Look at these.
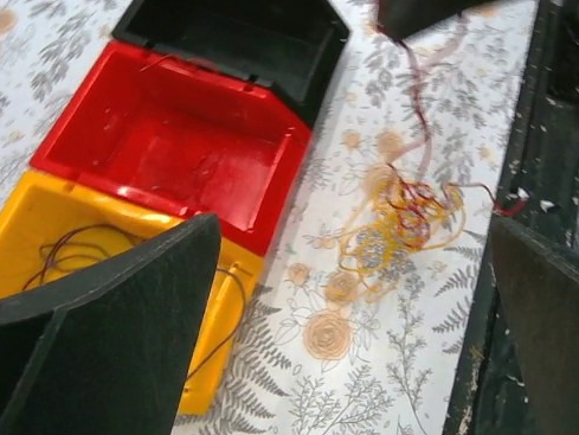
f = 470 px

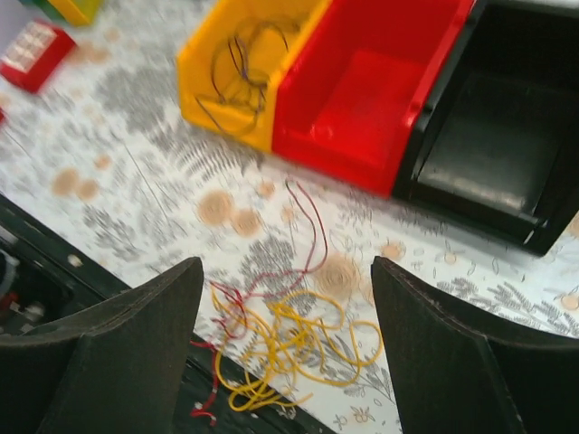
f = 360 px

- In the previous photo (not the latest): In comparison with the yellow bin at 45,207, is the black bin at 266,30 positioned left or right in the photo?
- right
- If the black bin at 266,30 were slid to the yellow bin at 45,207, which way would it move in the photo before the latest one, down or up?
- down
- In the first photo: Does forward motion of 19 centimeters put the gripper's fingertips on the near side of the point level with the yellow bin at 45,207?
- no
